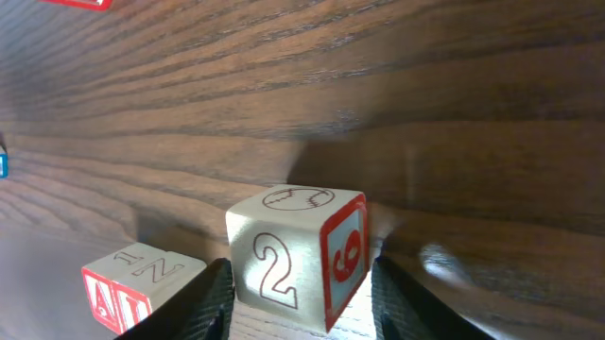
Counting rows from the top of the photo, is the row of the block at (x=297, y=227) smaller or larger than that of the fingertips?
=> Smaller.
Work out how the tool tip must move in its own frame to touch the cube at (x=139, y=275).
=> Left: 0.072 m, down: 0.029 m and forward: 0.032 m.
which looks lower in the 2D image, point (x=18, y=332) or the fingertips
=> Point (x=18, y=332).
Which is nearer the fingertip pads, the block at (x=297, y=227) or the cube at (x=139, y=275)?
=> The block.
